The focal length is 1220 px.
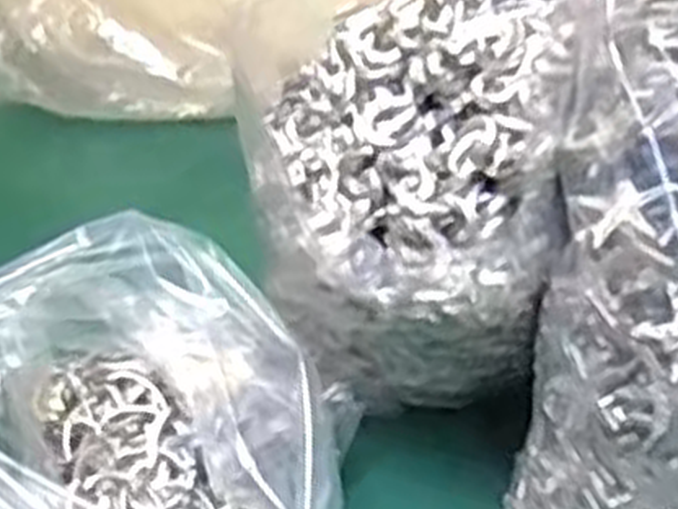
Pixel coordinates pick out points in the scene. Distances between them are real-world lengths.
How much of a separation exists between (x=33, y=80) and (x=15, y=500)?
31.4 cm

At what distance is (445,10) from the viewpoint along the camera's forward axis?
0.424m

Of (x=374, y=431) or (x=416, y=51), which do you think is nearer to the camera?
(x=416, y=51)

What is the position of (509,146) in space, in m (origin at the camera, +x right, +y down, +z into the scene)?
(0.054, -0.035, 0.395)

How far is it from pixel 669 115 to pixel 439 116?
0.254 feet

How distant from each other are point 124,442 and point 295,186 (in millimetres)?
118

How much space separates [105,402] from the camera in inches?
18.72

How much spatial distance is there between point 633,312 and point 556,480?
0.068 metres

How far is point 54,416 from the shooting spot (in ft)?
1.563

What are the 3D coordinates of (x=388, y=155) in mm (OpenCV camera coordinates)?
(16, -33, 407)

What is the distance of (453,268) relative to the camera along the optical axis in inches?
15.54

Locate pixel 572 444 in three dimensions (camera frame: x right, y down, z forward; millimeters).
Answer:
(75, 61, 397)

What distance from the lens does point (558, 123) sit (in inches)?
15.63

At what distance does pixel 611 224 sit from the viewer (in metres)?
0.376

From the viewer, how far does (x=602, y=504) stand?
39.2 centimetres

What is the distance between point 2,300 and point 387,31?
0.168 meters

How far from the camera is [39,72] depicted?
66.5 centimetres

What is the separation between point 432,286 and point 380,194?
0.038 metres

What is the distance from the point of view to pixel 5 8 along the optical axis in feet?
2.229

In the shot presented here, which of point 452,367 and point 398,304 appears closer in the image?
point 398,304
